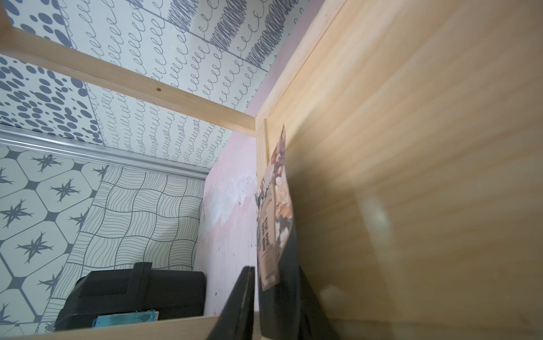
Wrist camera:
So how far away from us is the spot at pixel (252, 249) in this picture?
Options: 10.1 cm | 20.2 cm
20.2 cm

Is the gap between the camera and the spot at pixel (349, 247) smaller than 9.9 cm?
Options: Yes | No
Yes

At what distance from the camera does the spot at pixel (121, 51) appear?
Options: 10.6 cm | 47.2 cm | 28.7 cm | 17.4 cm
28.7 cm

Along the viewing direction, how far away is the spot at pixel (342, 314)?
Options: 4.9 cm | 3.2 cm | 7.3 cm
7.3 cm

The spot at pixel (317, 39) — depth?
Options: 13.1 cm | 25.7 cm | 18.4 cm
13.1 cm

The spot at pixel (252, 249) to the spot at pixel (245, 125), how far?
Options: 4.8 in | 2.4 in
4.8 in

